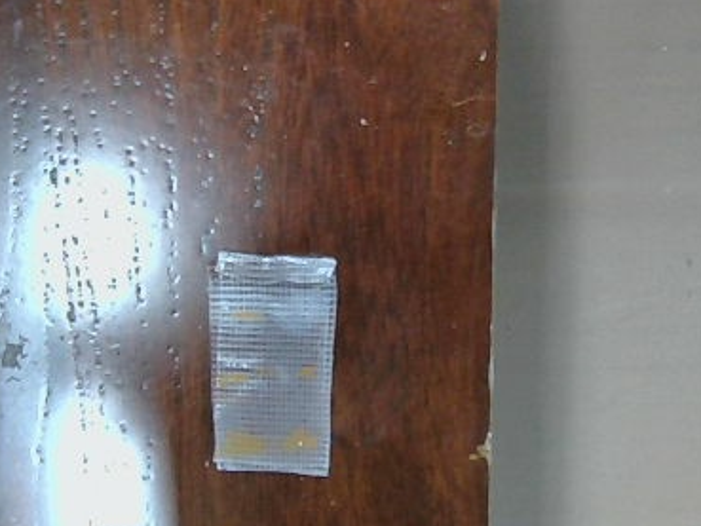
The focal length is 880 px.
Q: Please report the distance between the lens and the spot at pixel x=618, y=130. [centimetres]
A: 43 cm.
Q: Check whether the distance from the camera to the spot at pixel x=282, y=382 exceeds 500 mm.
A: No.
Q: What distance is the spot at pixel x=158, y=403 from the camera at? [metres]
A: 0.23 m.
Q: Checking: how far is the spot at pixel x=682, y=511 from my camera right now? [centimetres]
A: 46 cm.
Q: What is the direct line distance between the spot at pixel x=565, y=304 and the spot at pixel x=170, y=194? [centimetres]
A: 27 cm.
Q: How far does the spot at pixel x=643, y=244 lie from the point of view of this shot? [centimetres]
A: 44 cm.
